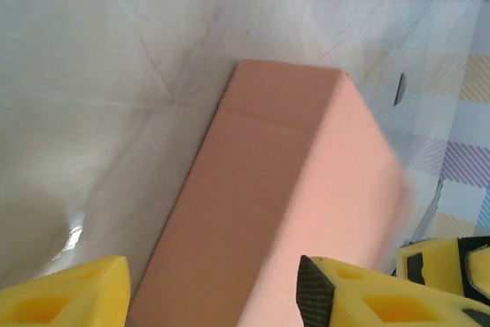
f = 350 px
What's the camera's distance to the salmon-orange matte card paper box at column 295, row 175?
Answer:
Around 4.1 inches
Before approaching the salmon-orange matte card paper box at column 295, row 175, how far must I move horizontally and vertically to be lined up?
Answer:
Right 0.9 inches and up 0.7 inches
